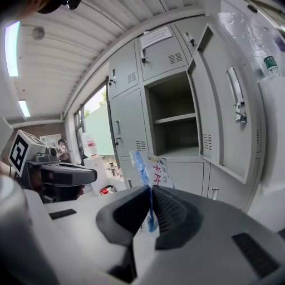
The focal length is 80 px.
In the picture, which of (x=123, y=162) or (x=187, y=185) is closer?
(x=187, y=185)

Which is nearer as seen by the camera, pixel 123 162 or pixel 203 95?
pixel 203 95

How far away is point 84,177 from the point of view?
0.131m

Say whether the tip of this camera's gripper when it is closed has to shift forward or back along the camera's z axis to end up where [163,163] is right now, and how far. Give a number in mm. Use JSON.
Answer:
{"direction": "forward", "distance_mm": 29}

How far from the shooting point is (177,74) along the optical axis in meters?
0.333

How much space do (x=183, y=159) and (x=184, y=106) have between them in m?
0.524

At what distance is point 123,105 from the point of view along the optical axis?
0.539 metres

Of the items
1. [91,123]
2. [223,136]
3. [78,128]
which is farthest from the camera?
[78,128]

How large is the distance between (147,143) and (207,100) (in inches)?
14.29

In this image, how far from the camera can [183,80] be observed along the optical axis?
0.385 metres

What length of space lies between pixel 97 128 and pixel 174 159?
225.7 centimetres

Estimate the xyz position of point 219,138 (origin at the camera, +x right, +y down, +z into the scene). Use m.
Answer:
(0.224, -0.011, 0.189)

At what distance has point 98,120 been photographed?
207.3 cm

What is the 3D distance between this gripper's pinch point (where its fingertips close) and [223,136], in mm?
249

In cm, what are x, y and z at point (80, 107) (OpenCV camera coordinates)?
(-217.1, -120.0, 253.0)

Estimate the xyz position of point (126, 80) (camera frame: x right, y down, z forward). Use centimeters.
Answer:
(-12.1, -42.1, 49.9)

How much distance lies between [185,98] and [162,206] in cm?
81.5

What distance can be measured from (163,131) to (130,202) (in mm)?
572

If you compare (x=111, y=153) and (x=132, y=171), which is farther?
(x=111, y=153)

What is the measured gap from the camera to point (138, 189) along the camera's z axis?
9.9 cm

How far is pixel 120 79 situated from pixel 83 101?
2.791 m

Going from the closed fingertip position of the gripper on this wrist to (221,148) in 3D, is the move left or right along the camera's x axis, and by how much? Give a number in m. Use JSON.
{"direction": "right", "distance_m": 0.228}

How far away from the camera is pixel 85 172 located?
13.3 cm

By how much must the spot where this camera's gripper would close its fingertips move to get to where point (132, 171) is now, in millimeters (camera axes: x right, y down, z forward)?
(-84, 159, 491)

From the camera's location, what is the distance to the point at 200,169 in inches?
13.23

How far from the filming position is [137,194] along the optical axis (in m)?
0.085

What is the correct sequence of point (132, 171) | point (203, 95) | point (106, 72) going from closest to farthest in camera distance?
1. point (203, 95)
2. point (132, 171)
3. point (106, 72)
